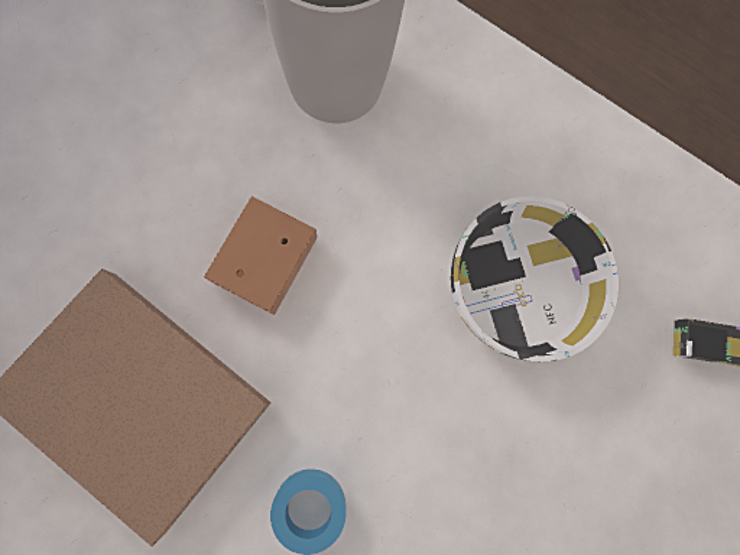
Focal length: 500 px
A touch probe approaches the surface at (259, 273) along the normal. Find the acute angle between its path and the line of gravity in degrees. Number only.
0

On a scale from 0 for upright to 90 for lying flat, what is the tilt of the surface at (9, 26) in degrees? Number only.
90

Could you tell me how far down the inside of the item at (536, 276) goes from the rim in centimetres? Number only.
3

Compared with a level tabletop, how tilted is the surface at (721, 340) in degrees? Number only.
0

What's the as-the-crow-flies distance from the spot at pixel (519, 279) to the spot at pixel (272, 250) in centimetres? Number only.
19

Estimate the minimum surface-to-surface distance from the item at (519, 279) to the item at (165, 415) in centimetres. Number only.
15

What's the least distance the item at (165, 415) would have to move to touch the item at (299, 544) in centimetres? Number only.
4

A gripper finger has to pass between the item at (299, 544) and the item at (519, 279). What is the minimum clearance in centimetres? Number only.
15

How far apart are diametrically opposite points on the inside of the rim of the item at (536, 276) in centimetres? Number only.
12

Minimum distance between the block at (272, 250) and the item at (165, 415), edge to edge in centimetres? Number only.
4

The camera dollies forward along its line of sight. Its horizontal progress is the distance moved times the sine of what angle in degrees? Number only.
10

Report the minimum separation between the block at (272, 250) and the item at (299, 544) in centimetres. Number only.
12

